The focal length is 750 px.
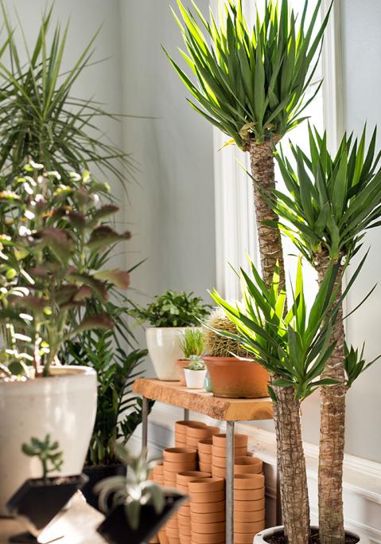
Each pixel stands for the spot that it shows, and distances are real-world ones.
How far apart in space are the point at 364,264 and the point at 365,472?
530 mm

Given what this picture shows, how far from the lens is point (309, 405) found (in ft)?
7.19

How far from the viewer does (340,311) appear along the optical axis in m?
1.63

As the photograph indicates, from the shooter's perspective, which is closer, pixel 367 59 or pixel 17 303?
pixel 17 303

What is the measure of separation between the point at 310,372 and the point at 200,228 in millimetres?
1440

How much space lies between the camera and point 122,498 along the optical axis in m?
0.35

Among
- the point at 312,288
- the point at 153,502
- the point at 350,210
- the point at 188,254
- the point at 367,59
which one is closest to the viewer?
the point at 153,502

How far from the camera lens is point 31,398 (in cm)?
36

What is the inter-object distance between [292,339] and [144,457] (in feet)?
3.75

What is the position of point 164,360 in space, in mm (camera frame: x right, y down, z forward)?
(-86, 290, 2447)

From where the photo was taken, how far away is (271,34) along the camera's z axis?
157 centimetres

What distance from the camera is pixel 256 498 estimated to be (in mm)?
2140

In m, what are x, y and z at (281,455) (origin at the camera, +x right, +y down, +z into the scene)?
(0.20, 0.41, 1.67)

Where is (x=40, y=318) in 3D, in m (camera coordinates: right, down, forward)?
(-0.07, 0.02, 0.37)

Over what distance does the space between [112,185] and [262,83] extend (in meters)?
1.76

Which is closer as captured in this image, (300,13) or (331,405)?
(331,405)

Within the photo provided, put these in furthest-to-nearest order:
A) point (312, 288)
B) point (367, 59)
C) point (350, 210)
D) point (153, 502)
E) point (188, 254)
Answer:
point (188, 254)
point (312, 288)
point (367, 59)
point (350, 210)
point (153, 502)

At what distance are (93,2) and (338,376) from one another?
0.91 metres

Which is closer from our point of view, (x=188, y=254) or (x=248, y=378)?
(x=248, y=378)

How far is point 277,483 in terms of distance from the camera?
2250mm

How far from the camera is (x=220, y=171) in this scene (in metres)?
2.69

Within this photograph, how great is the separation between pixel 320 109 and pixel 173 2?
3.30 ft

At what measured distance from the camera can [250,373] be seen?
6.50ft
